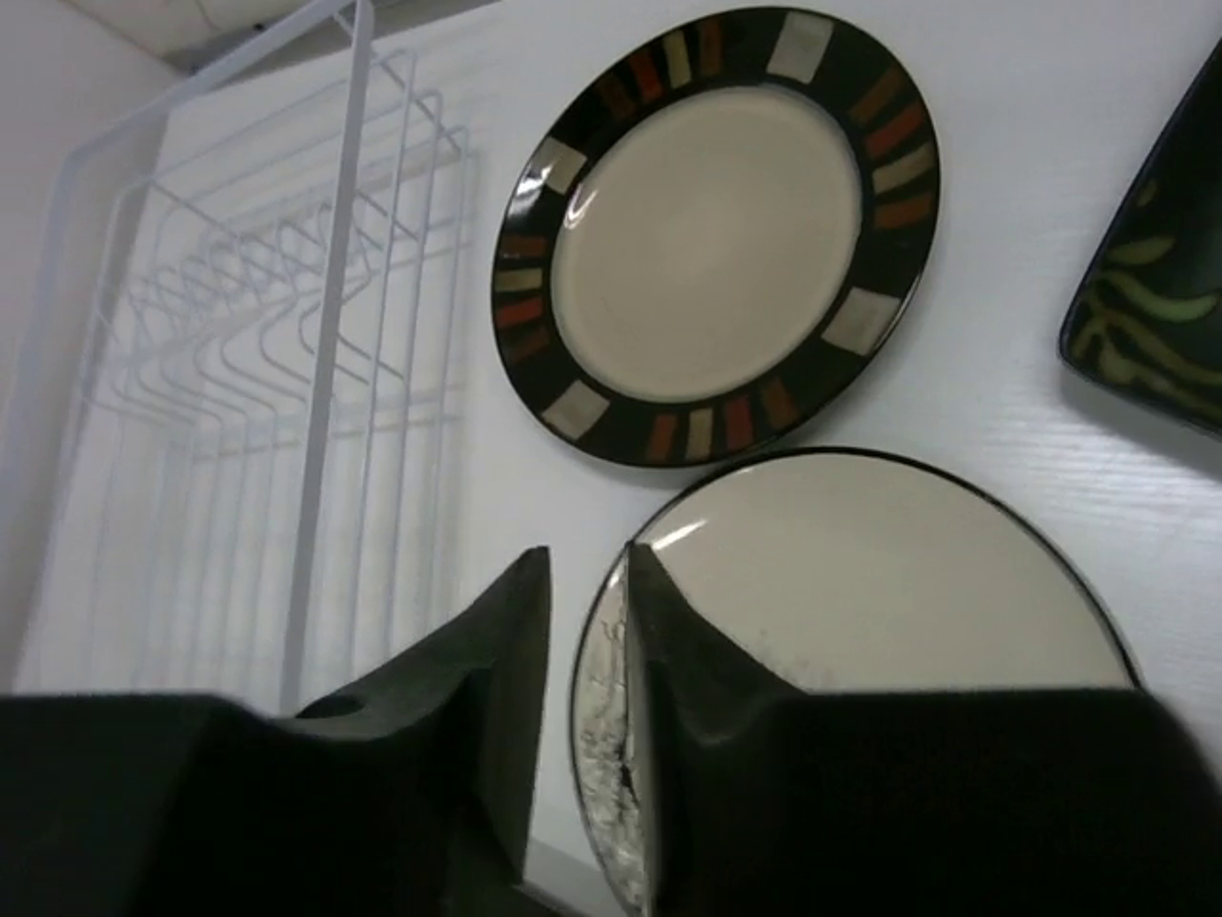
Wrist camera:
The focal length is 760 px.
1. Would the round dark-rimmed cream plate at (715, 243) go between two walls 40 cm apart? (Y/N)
Y
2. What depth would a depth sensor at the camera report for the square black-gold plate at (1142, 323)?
Approx. 24.5 cm
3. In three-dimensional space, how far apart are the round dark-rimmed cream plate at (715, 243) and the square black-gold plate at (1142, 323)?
Approx. 17.9 cm
